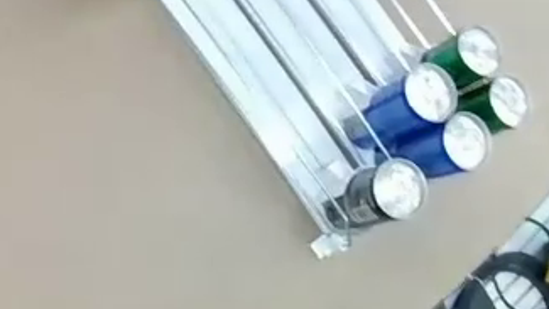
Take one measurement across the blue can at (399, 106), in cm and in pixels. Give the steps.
Physical size: about 5.1 cm
Endpoints: (387, 86), (416, 135)
Size in pixels = sqrt((416 - 387)^2 + (135 - 86)^2) = 57 px
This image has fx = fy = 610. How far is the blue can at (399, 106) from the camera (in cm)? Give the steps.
Depth = focal length * physical size / size in pixels = 610 * 5.1 / 57 = 54.6 cm
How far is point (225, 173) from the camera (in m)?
0.600
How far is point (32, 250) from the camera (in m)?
0.555
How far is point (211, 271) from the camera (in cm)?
58.7
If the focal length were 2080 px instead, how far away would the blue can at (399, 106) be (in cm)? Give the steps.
Depth = focal length * physical size / size in pixels = 2080 * 5.1 / 57 = 186.1 cm
